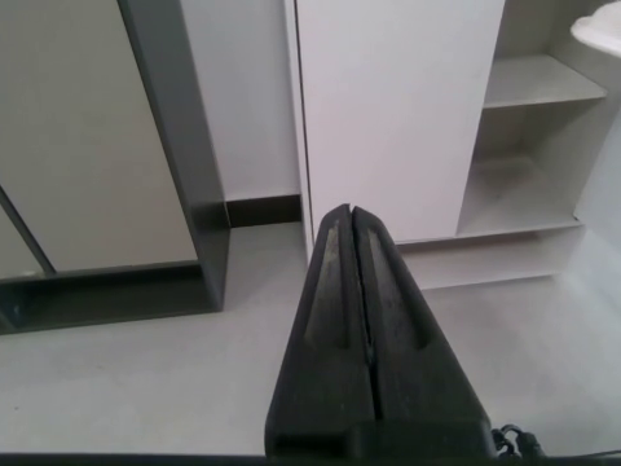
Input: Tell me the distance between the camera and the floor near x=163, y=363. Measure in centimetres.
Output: About 69.5 centimetres
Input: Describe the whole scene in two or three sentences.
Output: A closed black gripper points out over a pale, bare floor. Beyond it stand a white cabinet with open shelves on its right side and, to the left, a beige-panelled unit with a dark grey frame. A white object pokes into view at the upper right, and a bit of black cable shows at the lower right.
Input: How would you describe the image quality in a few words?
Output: Slightly soft and grainy, with muted colours.
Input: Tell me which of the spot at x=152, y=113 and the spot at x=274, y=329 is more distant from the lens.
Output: The spot at x=274, y=329
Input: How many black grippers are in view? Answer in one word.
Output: One
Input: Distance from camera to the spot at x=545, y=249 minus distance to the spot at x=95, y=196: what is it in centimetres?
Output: About 21.5 centimetres
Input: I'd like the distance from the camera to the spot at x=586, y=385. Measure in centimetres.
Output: About 63.1 centimetres
